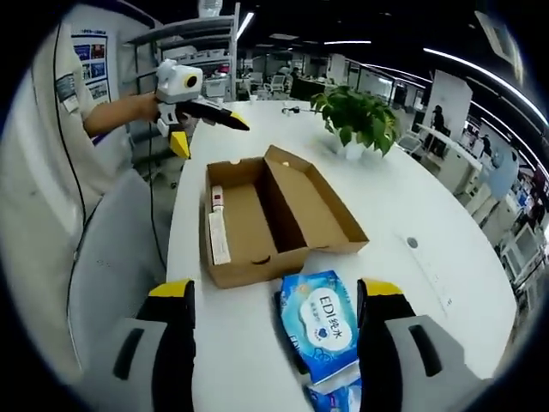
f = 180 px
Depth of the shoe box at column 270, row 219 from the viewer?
Roughly 16.6 inches from the viewpoint.
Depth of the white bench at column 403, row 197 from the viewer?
Roughly 20.8 inches from the viewpoint.
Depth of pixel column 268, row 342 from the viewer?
Roughly 8.9 inches from the viewpoint.
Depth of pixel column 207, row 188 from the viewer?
Roughly 15.1 inches from the viewpoint.
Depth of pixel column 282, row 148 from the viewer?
Roughly 28.4 inches from the viewpoint.
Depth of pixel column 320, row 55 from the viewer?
Roughly 182.5 inches from the viewpoint.
